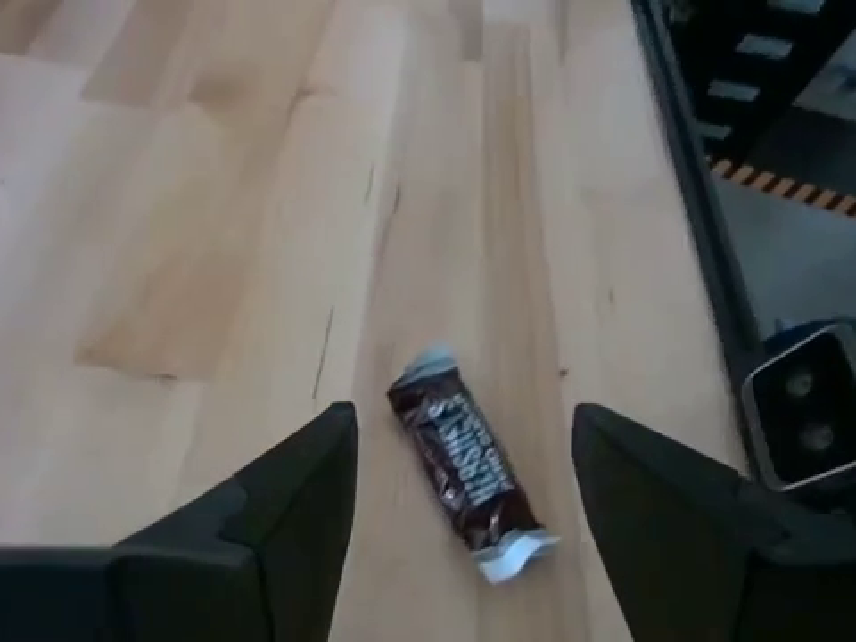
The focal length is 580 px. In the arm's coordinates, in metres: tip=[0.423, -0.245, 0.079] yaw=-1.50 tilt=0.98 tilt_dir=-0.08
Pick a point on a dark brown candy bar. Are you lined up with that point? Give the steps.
Dark brown candy bar: pixel (475, 484)
Spot straight below the gripper: (395, 534)
Error right in the picture ≈ 0.022 m
Error up in the picture ≈ 0.012 m
Picture right, in the arm's axes = (cos(yaw), sin(yaw)) = (cos(-1.50), sin(-1.50)) = (0.071, -0.997)
Picture up, in the arm's axes = (-sin(yaw), cos(yaw)) = (0.997, 0.071)
Move = error right * picture right + error up * picture up = 0.022 * (0.071, -0.997) + 0.012 * (0.997, 0.071) = (0.014, -0.021) m
New position = tip + move = (0.423, -0.245) + (0.014, -0.021) = (0.437, -0.266) m
Length of the move = sqrt(0.014^2 + (-0.021)^2) = 0.025 m
Lined up (within 0.02 m)? 0.025 >= 0.02, so no
